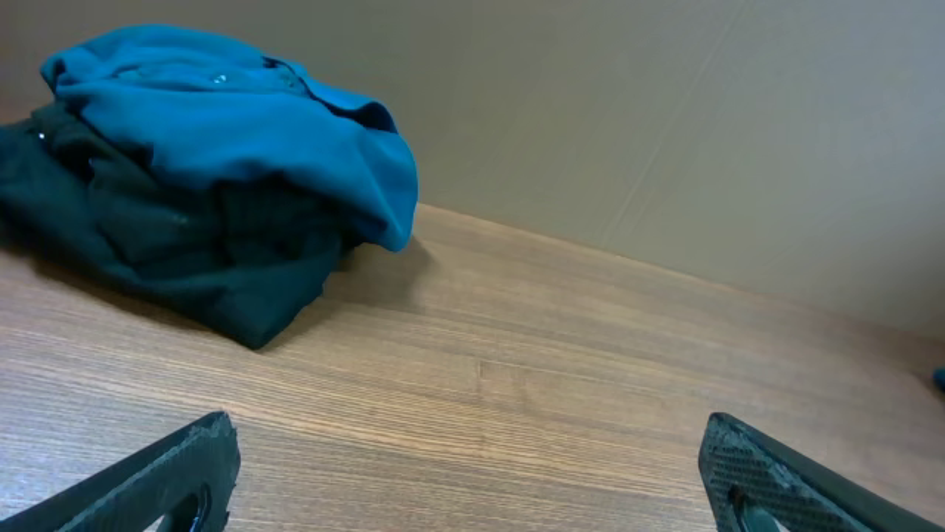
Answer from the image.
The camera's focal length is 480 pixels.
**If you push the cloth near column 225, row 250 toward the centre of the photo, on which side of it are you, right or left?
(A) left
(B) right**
(A) left

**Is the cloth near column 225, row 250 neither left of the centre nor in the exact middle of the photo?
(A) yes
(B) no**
(B) no

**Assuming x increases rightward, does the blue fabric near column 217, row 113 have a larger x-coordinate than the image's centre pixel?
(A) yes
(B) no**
(B) no

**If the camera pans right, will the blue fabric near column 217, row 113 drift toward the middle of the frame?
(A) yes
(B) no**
(B) no

